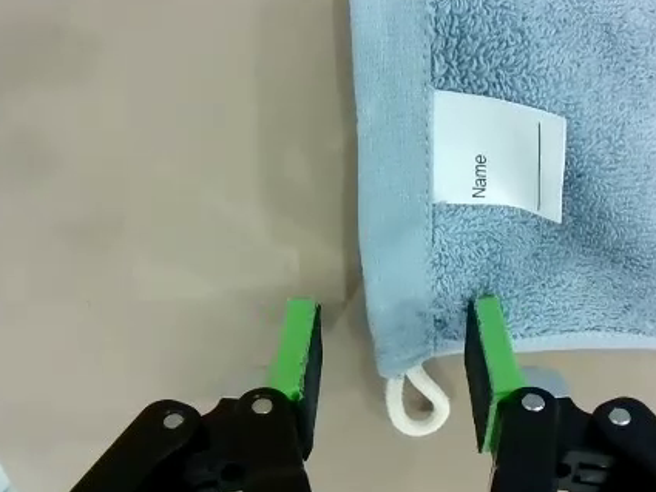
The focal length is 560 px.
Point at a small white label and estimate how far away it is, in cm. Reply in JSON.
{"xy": [499, 150], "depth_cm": 13.8}
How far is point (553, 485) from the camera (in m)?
0.076
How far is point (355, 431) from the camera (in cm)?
17.9
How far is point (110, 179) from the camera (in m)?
0.141
